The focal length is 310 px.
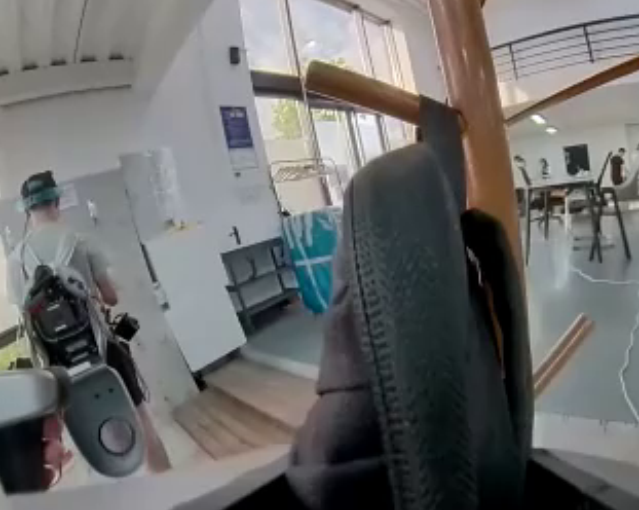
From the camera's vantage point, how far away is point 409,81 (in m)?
5.518

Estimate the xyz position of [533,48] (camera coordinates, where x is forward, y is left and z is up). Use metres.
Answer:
(4.193, -3.415, 3.872)

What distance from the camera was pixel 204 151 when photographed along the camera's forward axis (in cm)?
302.2

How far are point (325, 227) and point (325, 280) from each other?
461mm

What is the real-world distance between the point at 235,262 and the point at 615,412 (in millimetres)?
2993

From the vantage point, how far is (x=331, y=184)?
14.087 ft

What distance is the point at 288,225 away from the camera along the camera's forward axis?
2.793 meters

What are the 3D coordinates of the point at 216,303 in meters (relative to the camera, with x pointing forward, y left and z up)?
(2.552, 0.833, -0.370)

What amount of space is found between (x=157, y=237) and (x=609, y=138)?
6002 mm

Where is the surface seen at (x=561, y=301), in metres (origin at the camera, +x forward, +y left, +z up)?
(1.530, -1.501, -0.258)

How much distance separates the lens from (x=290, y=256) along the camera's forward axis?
2.879 metres

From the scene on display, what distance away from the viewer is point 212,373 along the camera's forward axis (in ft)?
8.067

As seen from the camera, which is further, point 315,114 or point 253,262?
point 315,114

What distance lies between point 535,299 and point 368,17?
230.84 inches

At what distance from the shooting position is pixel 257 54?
3.725 m

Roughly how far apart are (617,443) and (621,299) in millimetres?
1137

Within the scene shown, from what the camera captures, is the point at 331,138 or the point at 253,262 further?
the point at 331,138

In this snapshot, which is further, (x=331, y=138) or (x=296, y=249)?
(x=331, y=138)

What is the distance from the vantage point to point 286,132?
3.958m

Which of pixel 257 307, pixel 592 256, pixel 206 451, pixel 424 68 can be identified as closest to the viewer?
pixel 206 451

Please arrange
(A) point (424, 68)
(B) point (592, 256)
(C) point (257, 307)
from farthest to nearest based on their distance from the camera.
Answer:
(A) point (424, 68)
(C) point (257, 307)
(B) point (592, 256)

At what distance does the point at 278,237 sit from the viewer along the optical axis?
11.296 ft

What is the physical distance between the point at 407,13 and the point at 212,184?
211.21 inches
